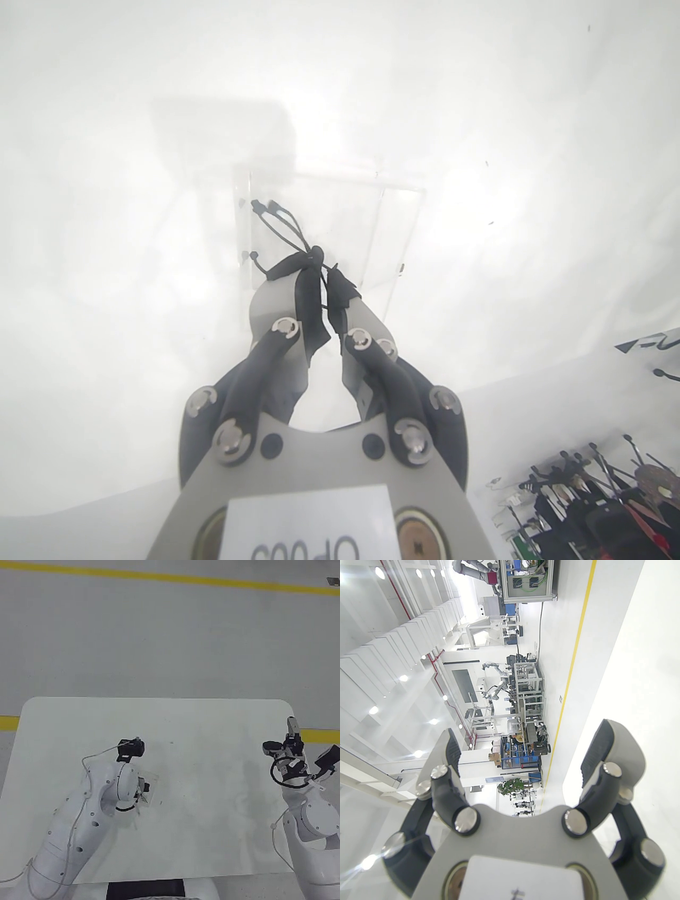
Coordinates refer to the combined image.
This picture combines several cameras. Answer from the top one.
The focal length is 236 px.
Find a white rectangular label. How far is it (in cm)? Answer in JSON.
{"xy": [311, 521], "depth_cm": 4.7}
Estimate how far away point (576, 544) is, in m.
2.343
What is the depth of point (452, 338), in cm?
24.5
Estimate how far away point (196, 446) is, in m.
0.064
